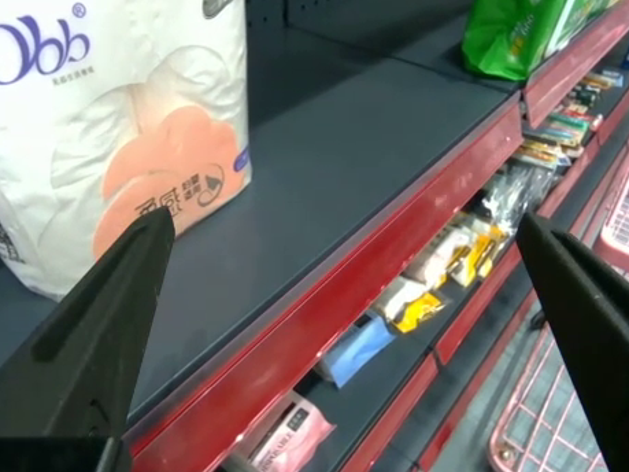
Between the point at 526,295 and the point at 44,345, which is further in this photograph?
the point at 526,295

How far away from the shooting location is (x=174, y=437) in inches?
8.58

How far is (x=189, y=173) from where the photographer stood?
262mm

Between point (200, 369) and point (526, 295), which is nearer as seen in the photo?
point (200, 369)

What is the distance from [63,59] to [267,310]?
6.10 inches

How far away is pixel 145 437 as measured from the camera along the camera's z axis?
0.207 metres

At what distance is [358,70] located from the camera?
18.90 inches

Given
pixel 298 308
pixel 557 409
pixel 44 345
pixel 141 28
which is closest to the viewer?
pixel 44 345

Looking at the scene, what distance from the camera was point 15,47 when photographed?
0.530 ft

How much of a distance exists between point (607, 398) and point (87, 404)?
0.097 m

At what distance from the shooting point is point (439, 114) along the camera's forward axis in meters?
0.406

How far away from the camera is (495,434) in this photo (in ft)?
3.318

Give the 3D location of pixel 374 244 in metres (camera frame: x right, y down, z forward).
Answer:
(0.040, 0.006, 0.307)

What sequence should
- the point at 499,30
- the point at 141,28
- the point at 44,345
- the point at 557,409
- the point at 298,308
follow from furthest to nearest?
the point at 557,409
the point at 499,30
the point at 298,308
the point at 141,28
the point at 44,345

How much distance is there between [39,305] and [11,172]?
0.103m

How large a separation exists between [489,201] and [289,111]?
0.620m

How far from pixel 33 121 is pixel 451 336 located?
70.9 centimetres

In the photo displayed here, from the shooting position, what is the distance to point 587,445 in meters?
1.055

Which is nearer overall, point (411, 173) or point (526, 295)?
point (411, 173)

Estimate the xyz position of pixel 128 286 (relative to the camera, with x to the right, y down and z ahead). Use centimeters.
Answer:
(-4.1, 1.1, 9.7)

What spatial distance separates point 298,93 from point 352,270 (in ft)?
0.728

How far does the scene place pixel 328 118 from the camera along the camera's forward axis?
40.7cm

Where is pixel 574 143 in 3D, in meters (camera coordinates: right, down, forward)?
(0.630, -0.225, 1.102)
